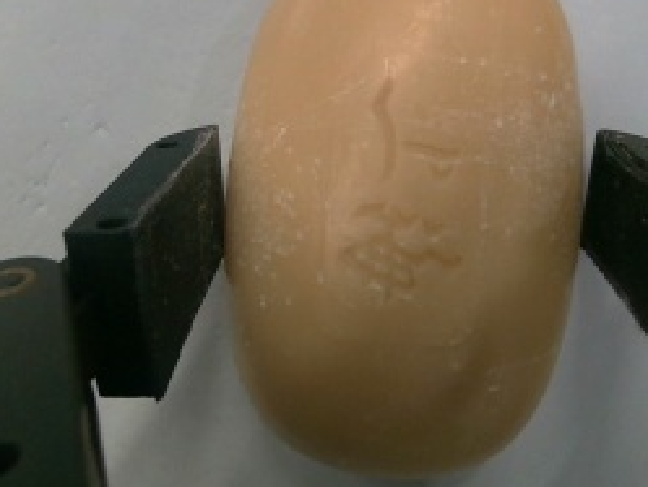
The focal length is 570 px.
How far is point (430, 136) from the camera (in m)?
0.08
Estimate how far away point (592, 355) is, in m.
0.11
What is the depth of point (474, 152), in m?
0.08
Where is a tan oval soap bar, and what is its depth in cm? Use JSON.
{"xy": [404, 173], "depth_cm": 8.0}
